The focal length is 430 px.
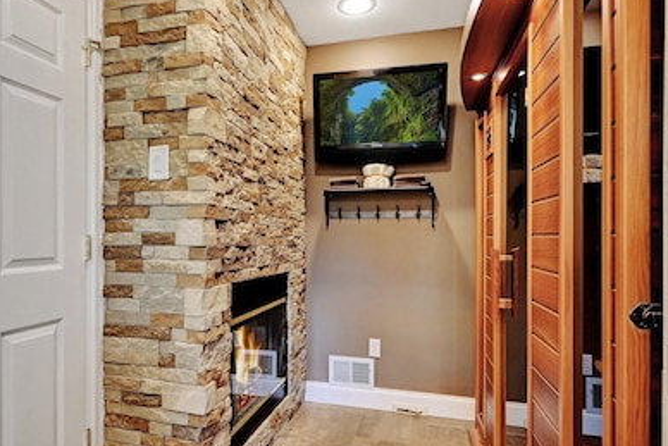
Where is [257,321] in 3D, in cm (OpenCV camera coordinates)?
(-44, 55, 235)

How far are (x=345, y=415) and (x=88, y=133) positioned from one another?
234 centimetres

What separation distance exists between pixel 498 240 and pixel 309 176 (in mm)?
1531

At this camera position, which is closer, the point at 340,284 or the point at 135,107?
the point at 135,107

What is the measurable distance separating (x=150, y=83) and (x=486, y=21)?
1280 mm

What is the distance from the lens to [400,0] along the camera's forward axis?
267cm

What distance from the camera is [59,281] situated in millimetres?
1523

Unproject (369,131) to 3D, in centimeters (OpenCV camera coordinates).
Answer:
(21, -61, 301)

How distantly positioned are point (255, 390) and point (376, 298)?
1.16 m

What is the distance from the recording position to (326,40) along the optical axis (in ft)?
10.5

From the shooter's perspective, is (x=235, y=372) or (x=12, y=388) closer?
(x=12, y=388)

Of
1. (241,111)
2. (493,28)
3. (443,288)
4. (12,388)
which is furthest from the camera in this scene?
(443,288)

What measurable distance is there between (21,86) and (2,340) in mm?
851

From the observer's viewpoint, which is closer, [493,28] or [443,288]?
[493,28]

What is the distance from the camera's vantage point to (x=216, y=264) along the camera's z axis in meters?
1.72

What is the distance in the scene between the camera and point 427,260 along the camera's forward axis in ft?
10.2

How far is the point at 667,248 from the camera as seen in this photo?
67cm

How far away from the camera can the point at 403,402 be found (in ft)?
9.98

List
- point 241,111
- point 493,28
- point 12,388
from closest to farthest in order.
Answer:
point 12,388, point 493,28, point 241,111

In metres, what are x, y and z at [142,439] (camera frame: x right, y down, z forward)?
(-0.78, 0.88, 1.65)

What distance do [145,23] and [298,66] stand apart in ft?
4.83

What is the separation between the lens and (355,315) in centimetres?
317

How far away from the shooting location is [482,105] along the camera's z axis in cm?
261
